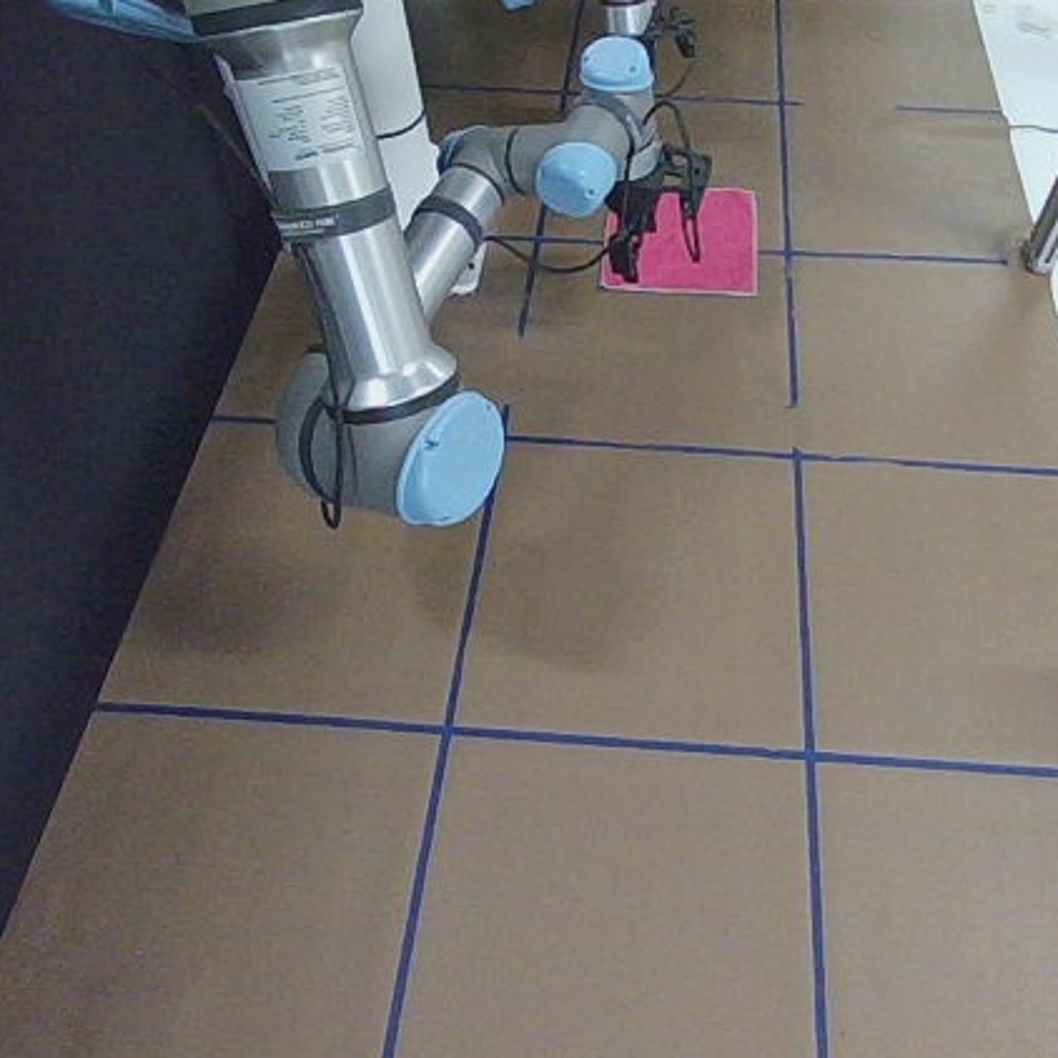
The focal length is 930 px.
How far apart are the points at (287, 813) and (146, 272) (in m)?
0.741
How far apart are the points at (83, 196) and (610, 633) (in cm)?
79.3
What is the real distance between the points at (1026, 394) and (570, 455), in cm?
64.5
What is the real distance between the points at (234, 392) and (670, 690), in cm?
73.9
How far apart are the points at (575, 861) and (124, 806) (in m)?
0.480
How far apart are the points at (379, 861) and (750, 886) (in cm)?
37.7
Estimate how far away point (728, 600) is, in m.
1.113
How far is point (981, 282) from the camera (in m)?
1.425
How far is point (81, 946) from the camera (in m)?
0.898
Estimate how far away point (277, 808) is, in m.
0.974
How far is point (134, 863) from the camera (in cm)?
94.1
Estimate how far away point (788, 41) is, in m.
1.804
